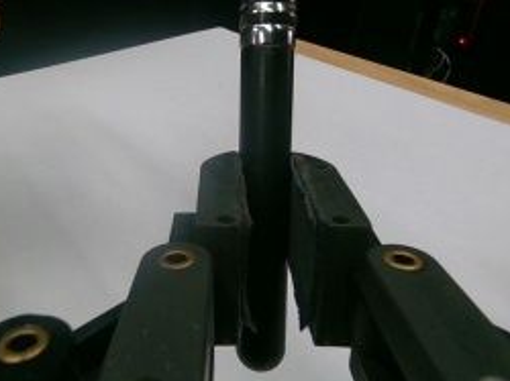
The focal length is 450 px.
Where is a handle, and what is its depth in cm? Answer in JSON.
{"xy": [264, 237], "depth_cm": 9.0}
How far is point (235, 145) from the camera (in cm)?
34.1
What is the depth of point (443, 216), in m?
0.269
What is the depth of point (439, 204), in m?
0.279
